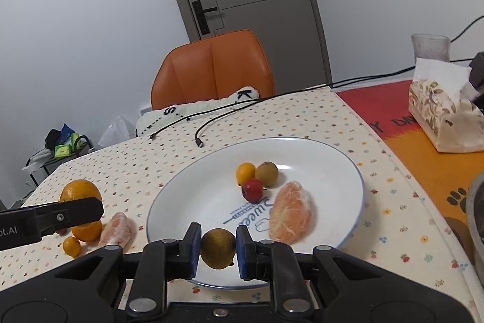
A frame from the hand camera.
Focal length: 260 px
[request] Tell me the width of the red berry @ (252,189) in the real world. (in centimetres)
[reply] It measures about 2.3 cm.
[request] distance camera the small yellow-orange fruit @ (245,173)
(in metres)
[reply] Approximately 0.297 m.
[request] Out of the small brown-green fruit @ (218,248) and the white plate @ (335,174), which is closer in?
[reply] The small brown-green fruit sits closer.
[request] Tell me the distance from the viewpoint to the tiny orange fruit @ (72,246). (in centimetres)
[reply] Approximately 27.7 cm.
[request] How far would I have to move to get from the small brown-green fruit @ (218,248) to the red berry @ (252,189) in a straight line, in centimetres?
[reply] Just about 15.2 cm.
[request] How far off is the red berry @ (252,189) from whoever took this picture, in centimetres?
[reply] 27.0 cm.
